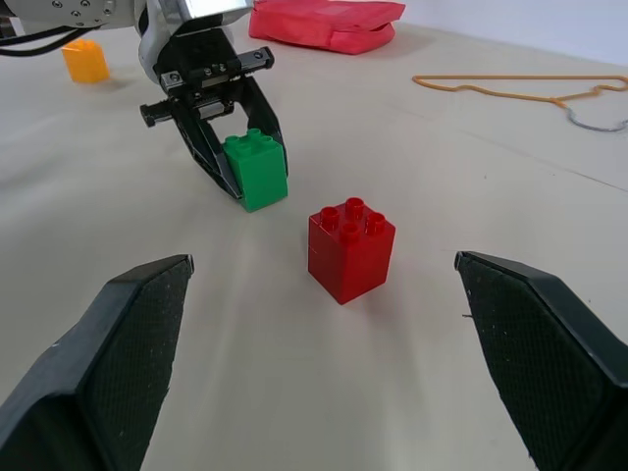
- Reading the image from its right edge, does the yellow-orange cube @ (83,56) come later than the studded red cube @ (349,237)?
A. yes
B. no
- A
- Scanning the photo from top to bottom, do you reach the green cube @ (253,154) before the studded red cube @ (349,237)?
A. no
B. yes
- B
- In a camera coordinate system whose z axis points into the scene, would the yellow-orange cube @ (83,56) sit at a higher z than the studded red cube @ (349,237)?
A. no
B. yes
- B
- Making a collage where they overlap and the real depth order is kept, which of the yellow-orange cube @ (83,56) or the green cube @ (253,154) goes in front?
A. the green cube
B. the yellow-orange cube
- A
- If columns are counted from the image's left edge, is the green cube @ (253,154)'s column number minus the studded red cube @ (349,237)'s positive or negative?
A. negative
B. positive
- A
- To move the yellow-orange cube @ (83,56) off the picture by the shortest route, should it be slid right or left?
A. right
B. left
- B
